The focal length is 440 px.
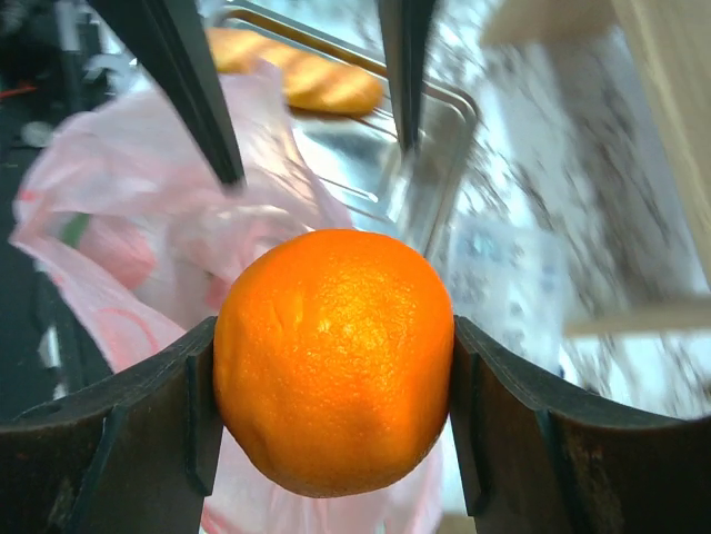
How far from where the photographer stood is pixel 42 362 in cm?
42.2

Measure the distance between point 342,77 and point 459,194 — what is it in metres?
0.191

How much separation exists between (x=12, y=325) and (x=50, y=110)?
0.752 feet

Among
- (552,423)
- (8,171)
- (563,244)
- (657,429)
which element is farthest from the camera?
(563,244)

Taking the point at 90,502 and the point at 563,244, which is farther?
the point at 563,244

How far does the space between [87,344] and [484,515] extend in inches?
17.70

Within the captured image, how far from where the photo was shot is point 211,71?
14.0 centimetres

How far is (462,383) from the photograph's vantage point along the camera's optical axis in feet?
0.388

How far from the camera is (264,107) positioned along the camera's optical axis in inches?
11.10

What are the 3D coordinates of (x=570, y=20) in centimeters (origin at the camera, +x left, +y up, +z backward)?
(-27.1, 31.8, -55.1)

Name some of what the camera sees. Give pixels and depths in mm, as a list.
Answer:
- golden bread loaf (311, 71): 481 mm
- steel tray (446, 122): 540 mm
- pink grocery bag (134, 189): 329 mm

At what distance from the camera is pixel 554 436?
6.4 centimetres

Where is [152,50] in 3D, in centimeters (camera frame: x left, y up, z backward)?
(5.5, 5.9, -11.6)

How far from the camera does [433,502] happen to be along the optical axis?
0.820ft

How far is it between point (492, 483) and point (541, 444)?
32 millimetres

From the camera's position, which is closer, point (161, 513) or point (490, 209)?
point (161, 513)

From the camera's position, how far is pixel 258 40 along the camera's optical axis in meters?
0.475

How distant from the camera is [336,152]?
1.675 feet
